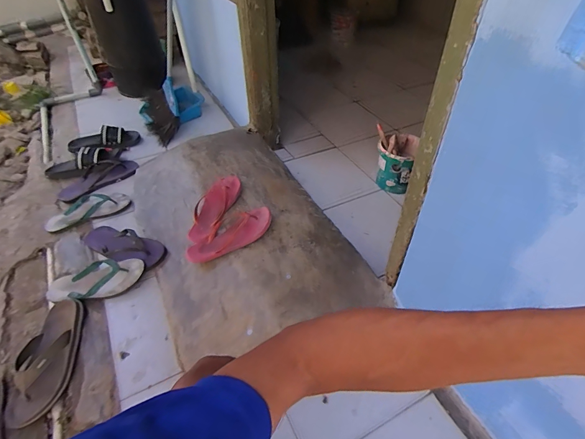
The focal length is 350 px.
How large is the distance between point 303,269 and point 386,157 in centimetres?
54.9

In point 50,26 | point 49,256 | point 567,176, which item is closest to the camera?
point 567,176

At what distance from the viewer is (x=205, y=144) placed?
1.319 metres

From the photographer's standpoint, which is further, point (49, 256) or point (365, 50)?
point (365, 50)

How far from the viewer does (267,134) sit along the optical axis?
1411mm

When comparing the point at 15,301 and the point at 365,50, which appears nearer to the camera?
the point at 15,301

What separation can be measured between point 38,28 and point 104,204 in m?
1.667

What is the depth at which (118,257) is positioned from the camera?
1.027 m

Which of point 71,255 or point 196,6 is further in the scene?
point 196,6

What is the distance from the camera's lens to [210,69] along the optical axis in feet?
5.618

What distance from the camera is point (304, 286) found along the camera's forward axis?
856 mm

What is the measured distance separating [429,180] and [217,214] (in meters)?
0.640

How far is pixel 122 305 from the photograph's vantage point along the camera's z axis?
3.143 feet

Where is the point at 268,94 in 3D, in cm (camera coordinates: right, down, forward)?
(-8.7, -45.9, 129.9)

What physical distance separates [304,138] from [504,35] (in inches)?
45.73

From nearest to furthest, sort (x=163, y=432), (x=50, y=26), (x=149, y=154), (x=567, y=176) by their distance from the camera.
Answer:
1. (x=163, y=432)
2. (x=567, y=176)
3. (x=149, y=154)
4. (x=50, y=26)

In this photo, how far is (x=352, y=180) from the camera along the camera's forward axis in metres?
1.342

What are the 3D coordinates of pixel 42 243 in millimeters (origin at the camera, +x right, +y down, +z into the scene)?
(-780, 75, 1146)

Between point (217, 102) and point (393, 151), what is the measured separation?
3.104 feet

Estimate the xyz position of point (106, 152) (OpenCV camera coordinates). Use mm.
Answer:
(-702, -256, 1374)

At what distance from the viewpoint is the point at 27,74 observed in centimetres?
212.9

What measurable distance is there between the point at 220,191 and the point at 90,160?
619mm

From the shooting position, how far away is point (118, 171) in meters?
1.344
